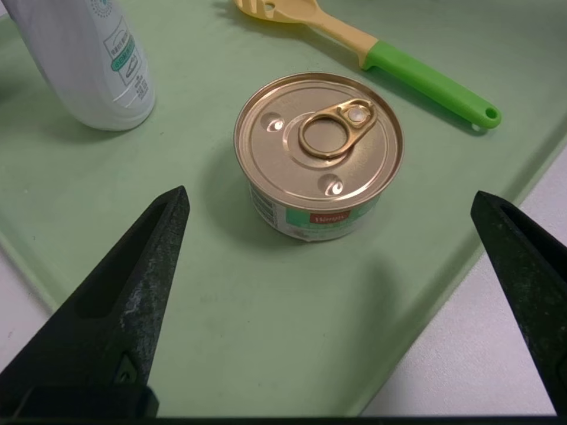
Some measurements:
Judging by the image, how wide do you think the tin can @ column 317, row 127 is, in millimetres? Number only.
64
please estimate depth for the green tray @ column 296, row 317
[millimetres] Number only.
153
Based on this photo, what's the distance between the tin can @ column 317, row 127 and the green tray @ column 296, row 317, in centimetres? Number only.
8
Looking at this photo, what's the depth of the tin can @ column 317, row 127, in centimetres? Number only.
15
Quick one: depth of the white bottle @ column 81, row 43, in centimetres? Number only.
15
